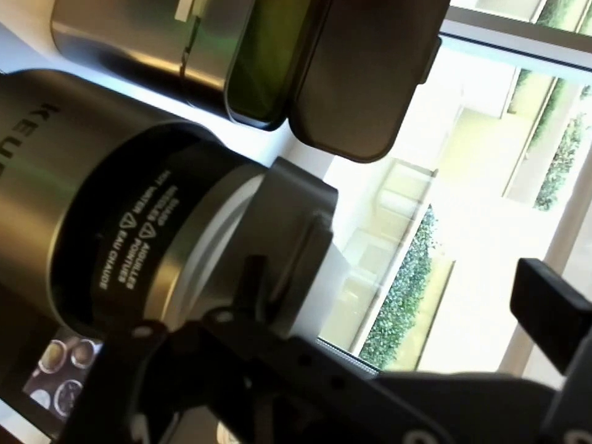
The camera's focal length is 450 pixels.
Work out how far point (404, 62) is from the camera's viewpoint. roughly 0.432 metres
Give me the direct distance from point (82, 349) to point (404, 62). roughly 0.364 metres
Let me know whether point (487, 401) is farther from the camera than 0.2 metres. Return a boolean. false
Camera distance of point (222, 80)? roughly 0.369 metres
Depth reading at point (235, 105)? roughly 0.413 metres
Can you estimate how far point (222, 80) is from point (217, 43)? roughly 0.030 metres
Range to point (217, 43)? roughly 0.369 metres
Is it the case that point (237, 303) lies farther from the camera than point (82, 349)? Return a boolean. false
